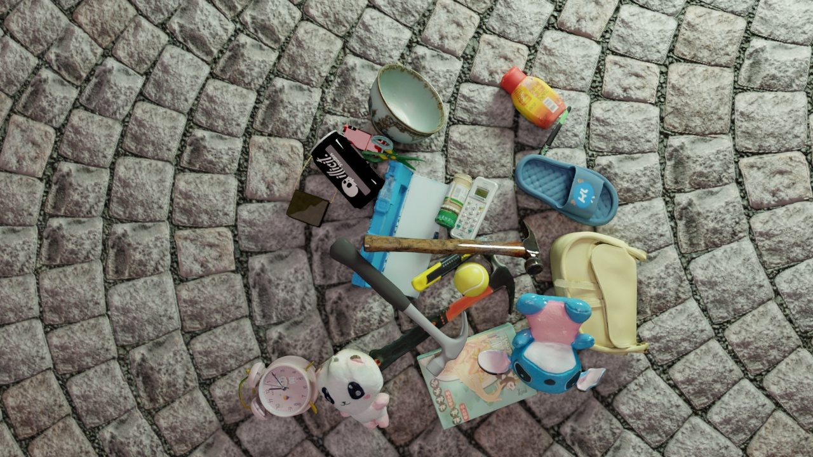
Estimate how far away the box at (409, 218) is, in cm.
112.7
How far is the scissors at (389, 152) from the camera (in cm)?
113.1
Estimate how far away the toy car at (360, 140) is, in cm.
117.2
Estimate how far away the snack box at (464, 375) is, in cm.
111.8
